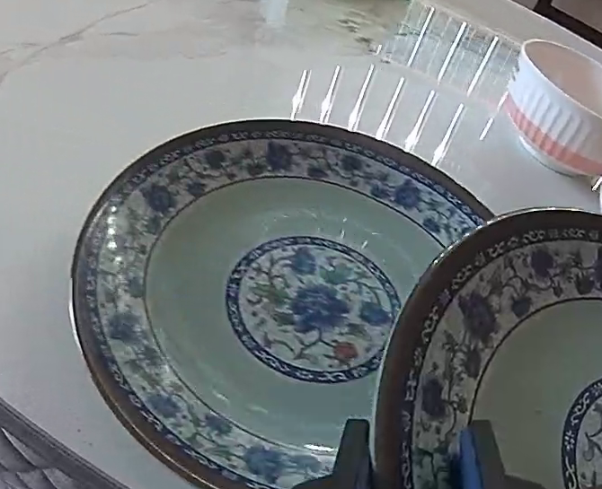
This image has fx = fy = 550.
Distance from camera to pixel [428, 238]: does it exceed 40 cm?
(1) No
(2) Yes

(1)

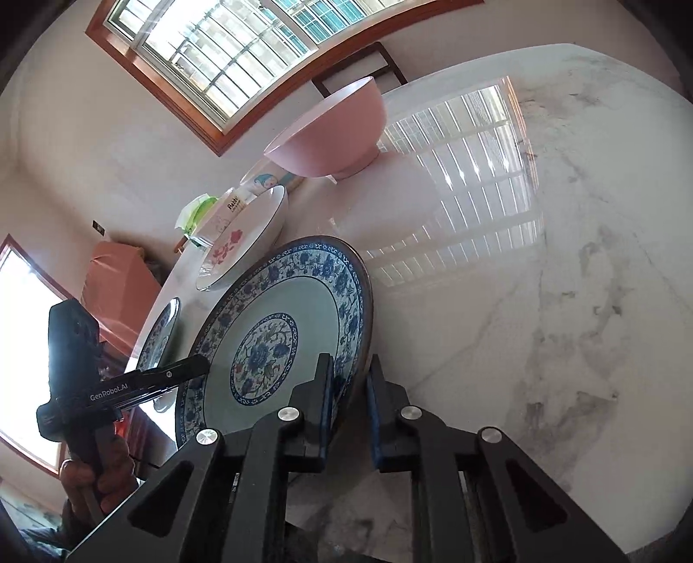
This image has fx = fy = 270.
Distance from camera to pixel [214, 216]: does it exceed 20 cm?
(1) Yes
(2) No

(1)

